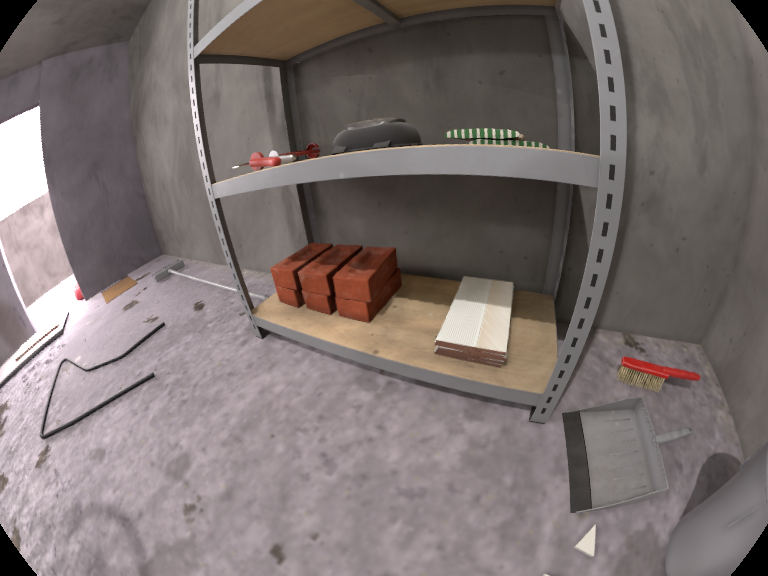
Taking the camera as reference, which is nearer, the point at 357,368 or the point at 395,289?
the point at 357,368

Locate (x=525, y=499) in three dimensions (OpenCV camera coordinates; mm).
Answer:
(256, 383, 339)

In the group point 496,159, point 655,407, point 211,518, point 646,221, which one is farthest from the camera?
point 646,221

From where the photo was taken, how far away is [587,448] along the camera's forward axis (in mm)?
382

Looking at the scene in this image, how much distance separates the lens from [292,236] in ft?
3.673

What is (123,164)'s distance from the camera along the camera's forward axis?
1.565 metres

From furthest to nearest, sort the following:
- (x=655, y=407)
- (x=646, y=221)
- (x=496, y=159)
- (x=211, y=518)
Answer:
(x=646, y=221)
(x=655, y=407)
(x=211, y=518)
(x=496, y=159)

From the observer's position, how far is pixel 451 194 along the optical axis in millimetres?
735

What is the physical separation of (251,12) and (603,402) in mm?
1243

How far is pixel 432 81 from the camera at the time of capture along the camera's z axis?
0.585 m

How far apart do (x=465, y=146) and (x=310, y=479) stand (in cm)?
62.9

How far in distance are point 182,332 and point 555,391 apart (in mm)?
1280

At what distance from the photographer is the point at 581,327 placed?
1.124 feet

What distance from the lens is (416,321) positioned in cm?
69.6

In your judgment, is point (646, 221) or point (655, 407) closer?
point (655, 407)

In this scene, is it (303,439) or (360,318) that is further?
(360,318)

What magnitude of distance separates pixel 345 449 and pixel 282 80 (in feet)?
3.748

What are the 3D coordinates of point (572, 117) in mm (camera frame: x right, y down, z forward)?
(456, -412, 453)

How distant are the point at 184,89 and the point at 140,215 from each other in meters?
1.616

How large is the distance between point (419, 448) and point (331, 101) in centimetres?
100.3

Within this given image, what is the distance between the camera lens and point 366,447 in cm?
49.5

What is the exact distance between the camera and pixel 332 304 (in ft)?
2.484

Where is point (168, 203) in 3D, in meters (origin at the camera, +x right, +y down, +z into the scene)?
(-1.741, -0.683, 1.635)
